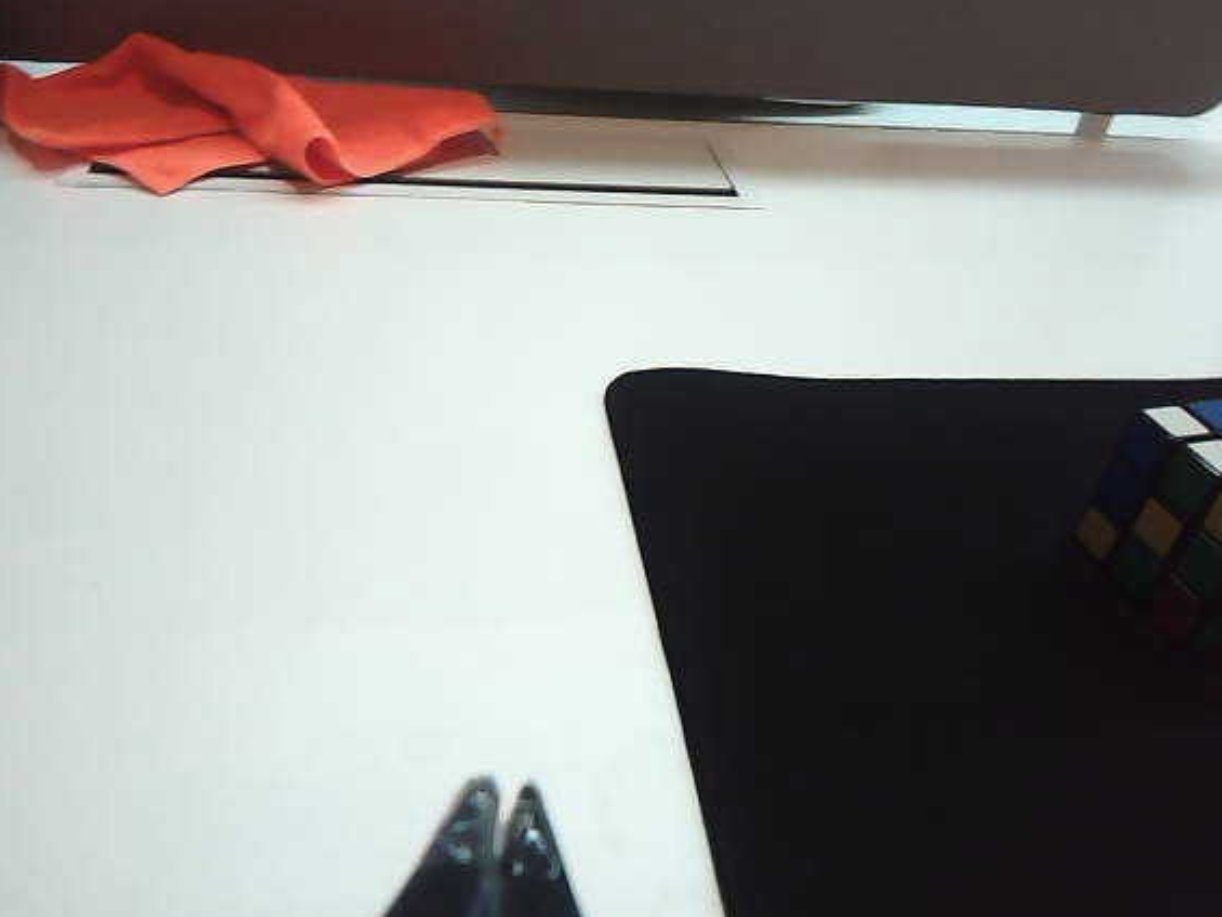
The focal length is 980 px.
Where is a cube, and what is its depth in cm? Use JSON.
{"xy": [1175, 524], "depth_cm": 31.3}
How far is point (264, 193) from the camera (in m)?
0.544
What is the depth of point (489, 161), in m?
0.614
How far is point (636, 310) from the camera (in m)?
0.474
